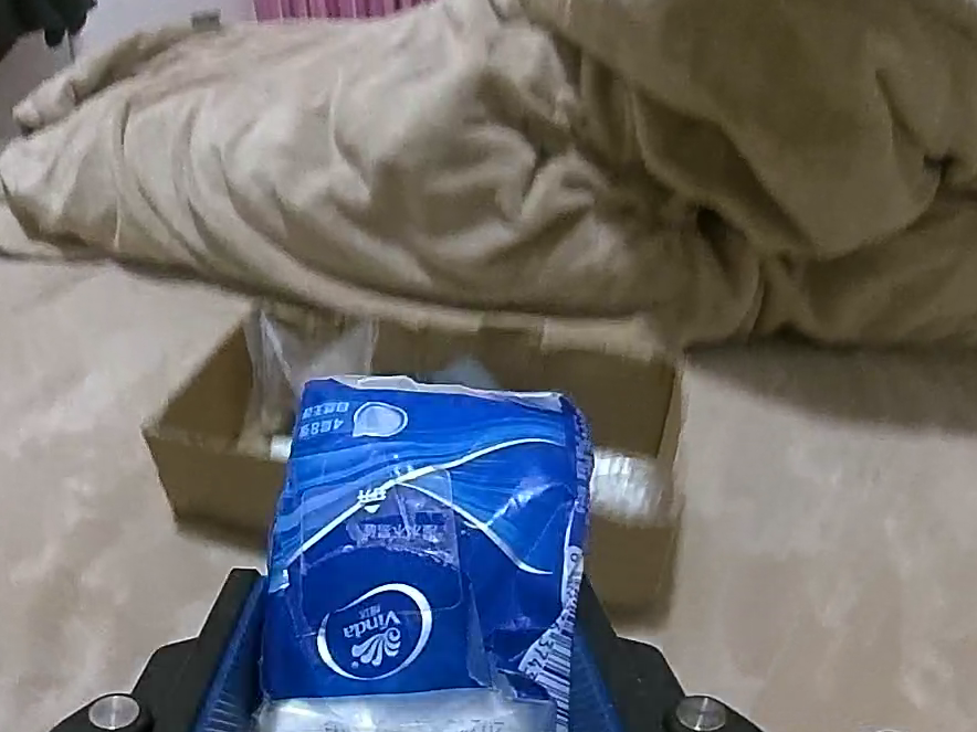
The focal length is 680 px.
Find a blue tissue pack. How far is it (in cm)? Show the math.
Location: (430, 521)
Edge pixels: (268, 567), (575, 596)
Apparent size = √((575 − 268)² + (596 − 567)²) = 308 px
Real size ≈ 5.2 cm
Depth = focal length × real size / apparent size = 680 × 5.2 / 308 = 11.5 cm
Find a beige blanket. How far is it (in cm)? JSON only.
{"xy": [744, 93], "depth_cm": 32.3}
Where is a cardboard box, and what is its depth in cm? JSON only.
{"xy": [228, 486], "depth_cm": 32.6}
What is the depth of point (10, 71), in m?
1.569
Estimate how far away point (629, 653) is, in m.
0.093
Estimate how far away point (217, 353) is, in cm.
37.7
